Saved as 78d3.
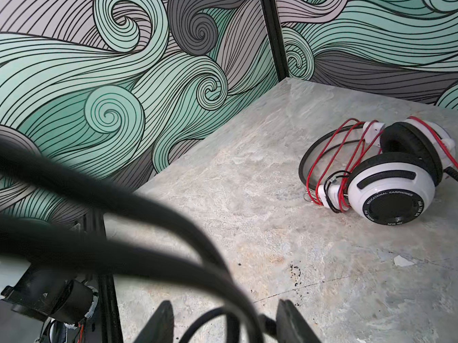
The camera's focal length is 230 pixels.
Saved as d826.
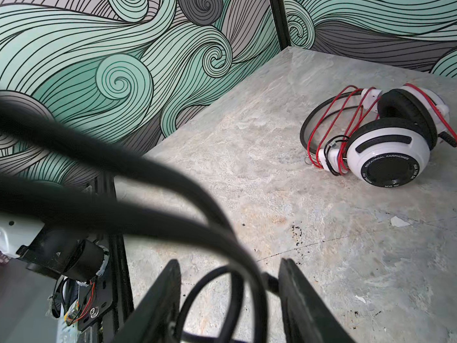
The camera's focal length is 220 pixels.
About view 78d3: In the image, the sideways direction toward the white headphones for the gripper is right.
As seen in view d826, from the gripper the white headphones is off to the right.
